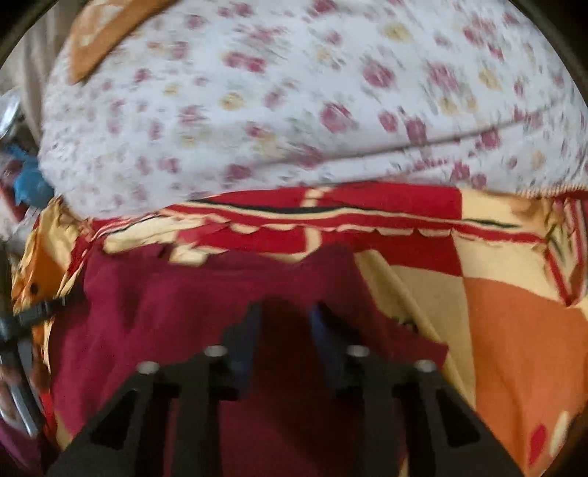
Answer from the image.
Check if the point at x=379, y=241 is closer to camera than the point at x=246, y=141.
yep

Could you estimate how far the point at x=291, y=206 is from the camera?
0.206 m

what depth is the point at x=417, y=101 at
0.132 m

